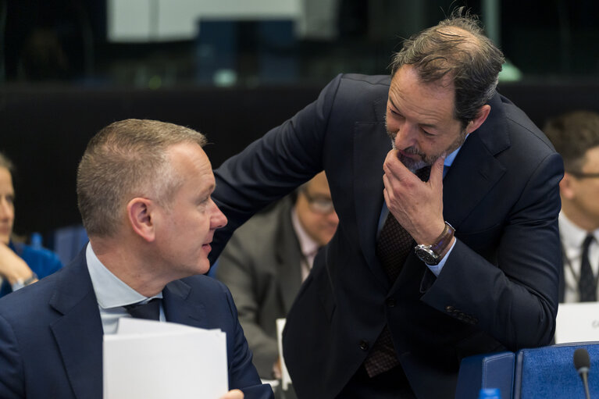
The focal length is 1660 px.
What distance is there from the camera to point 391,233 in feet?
13.3

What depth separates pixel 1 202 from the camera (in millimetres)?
6832

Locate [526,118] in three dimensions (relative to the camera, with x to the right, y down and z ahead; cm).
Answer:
(56, -20, 412)

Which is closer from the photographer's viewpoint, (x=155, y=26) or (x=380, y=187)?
(x=380, y=187)

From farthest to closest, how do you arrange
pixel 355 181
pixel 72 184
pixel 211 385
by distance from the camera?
pixel 72 184 > pixel 355 181 > pixel 211 385

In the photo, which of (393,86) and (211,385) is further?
(393,86)

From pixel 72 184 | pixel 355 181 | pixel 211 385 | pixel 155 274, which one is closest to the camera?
pixel 211 385

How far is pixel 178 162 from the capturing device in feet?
11.4

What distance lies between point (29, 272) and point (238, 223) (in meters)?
2.09

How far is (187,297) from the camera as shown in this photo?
3.73 m

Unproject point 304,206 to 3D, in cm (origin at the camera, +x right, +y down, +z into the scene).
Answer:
(2, 3, 722)

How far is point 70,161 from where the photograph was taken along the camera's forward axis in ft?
29.5

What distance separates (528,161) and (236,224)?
942 millimetres

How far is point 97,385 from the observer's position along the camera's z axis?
331cm

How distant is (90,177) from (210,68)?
6435 millimetres

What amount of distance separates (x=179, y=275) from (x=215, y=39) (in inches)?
254

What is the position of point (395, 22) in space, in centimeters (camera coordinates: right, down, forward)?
(58, -107, 1000)

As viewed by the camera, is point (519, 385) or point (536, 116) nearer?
point (519, 385)

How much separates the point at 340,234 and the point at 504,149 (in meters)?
0.71

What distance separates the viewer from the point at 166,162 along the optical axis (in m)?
3.44

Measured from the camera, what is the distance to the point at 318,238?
7230 millimetres

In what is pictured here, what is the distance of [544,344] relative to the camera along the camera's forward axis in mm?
3869

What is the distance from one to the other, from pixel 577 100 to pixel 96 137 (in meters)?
6.54
